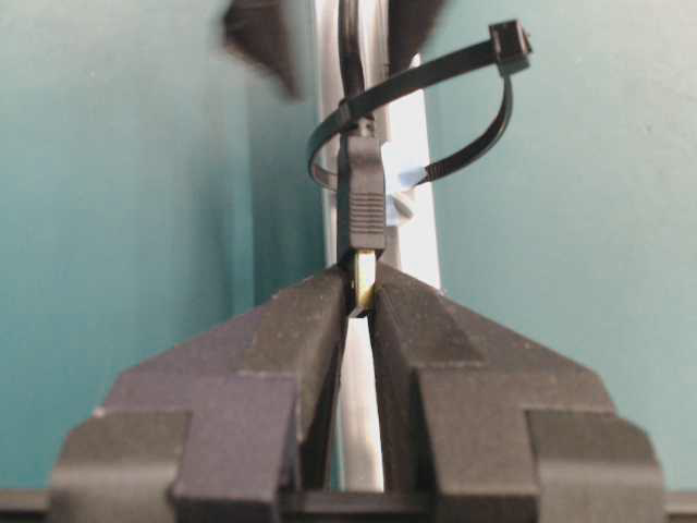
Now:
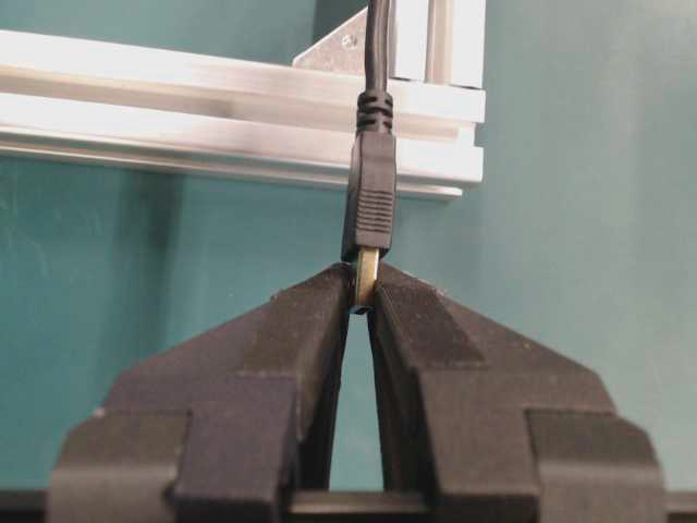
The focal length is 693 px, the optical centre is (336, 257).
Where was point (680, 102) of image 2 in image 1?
out of view
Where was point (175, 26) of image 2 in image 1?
out of view
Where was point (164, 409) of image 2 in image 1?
on the gripper
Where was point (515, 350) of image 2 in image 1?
on the gripper
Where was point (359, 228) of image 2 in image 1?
moved
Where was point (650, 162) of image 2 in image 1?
out of view
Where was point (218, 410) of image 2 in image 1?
on the gripper
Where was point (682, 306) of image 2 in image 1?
out of view
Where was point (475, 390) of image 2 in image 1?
on the gripper
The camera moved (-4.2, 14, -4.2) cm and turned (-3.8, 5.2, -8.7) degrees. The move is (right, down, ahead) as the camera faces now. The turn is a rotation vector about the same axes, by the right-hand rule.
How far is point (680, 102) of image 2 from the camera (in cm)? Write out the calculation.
In image 1: out of view, so can't triangulate
Depth ≈ 25.6 cm
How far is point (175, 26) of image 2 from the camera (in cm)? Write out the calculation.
In image 1: out of view, so can't triangulate
Depth ≈ 22.8 cm
